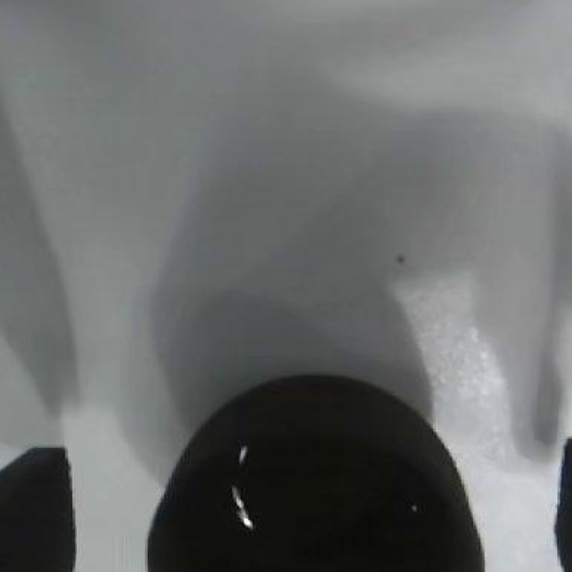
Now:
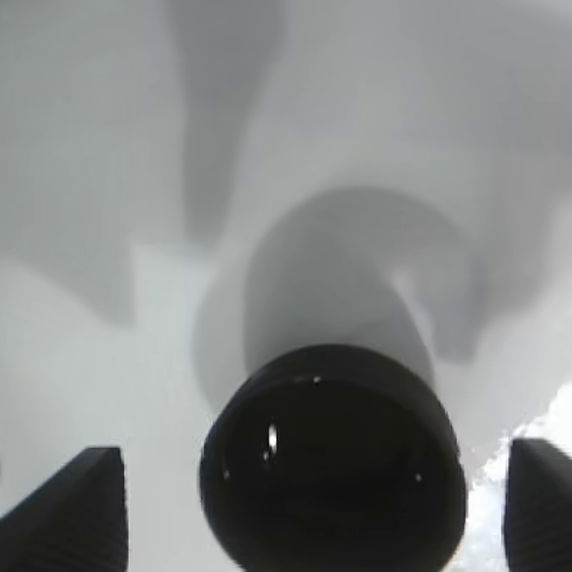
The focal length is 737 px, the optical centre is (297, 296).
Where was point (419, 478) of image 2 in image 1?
moved
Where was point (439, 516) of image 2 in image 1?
moved
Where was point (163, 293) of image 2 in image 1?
out of view
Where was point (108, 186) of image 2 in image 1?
out of view
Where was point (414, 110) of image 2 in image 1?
out of view
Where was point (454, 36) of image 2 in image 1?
out of view
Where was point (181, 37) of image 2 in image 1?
out of view
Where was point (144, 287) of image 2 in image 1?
out of view
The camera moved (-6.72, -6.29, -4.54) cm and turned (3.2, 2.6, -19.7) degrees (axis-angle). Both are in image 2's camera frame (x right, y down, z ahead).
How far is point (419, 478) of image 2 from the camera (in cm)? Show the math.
In image 1: it moved, so can't triangulate
Estimated depth ≈ 16.3 cm
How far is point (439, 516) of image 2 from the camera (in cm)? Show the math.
In image 1: it moved, so can't triangulate
Estimated depth ≈ 15.2 cm
